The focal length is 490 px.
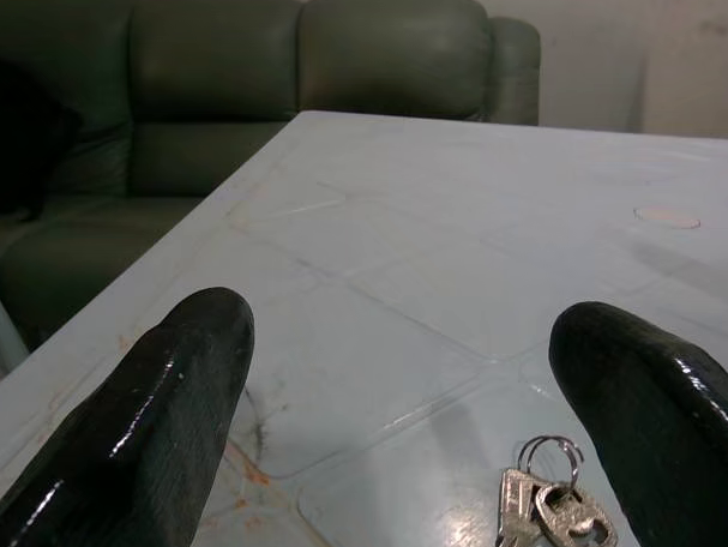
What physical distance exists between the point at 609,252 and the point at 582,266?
3.6 centimetres

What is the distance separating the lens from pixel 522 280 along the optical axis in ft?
0.967

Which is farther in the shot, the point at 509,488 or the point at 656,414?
the point at 509,488

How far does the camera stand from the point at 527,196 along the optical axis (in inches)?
17.30

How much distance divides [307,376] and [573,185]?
14.70 inches

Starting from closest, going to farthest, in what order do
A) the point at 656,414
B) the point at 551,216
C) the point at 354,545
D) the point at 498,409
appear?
the point at 656,414
the point at 354,545
the point at 498,409
the point at 551,216

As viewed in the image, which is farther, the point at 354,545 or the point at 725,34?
the point at 725,34

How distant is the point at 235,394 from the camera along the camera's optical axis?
0.091m

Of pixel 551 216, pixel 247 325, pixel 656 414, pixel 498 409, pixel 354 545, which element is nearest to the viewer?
pixel 656 414

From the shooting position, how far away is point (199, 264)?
30.6 centimetres

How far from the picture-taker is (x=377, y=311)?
10.26 inches

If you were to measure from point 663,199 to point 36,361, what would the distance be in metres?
0.493

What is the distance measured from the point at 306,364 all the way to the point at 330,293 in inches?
2.53

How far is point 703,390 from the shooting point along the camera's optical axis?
0.214 ft

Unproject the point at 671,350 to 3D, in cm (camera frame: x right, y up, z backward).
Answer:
(4.6, -1.2, -7.2)

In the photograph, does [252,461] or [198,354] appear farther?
[252,461]

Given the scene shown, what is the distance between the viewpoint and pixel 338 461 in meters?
0.172

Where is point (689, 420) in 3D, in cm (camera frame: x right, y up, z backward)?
(4.3, -2.0, -6.4)

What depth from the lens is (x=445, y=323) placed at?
0.251m

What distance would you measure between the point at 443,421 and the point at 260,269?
15.7 centimetres

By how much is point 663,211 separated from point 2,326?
1.028 m

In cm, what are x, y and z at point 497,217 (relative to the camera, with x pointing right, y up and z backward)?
(10.7, 4.5, -39.0)

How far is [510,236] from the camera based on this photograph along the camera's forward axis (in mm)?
356
